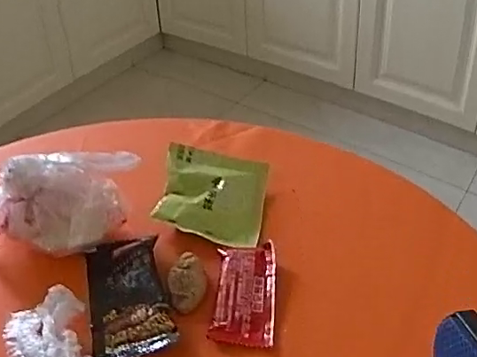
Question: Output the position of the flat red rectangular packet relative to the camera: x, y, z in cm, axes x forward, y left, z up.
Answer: (33.0, -2.6, -8.5)

